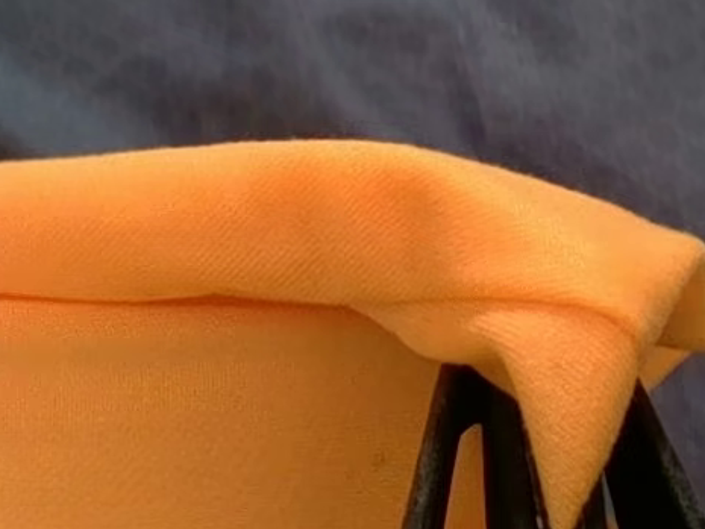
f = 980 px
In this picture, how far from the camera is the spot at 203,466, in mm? 172 mm
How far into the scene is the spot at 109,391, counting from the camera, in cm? 17.7 cm
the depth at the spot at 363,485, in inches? 6.6 in
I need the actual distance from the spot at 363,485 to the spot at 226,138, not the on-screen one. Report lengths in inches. 3.2 in
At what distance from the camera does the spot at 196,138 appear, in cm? 21.0 cm
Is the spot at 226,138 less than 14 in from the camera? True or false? True
